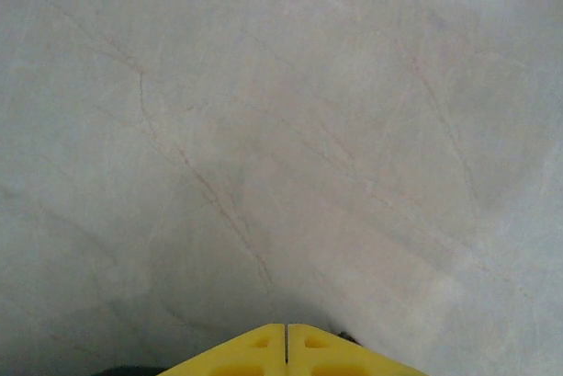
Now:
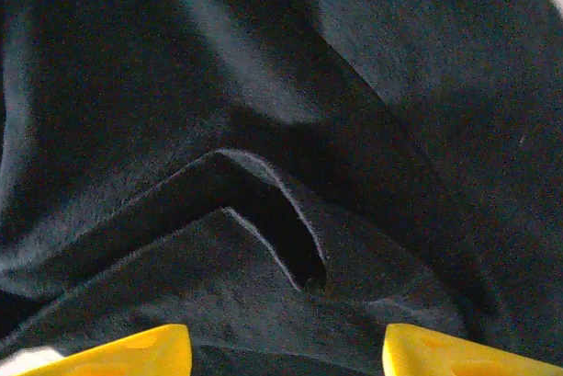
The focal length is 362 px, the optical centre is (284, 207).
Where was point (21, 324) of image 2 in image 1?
out of view
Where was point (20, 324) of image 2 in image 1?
out of view
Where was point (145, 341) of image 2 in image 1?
on the gripper
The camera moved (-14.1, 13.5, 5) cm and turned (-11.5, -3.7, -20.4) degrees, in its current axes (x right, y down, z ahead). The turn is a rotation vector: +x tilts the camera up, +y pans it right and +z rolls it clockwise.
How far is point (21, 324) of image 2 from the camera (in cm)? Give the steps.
Match in image 1: out of view, so can't triangulate
Depth ≈ 13.7 cm
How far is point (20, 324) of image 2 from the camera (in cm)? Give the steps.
Match in image 1: out of view, so can't triangulate
Depth ≈ 13.7 cm
